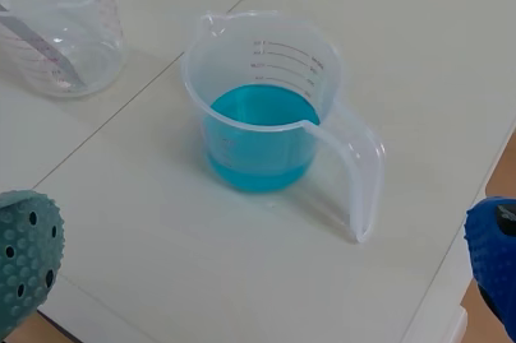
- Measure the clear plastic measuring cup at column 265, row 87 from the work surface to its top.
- 83 mm
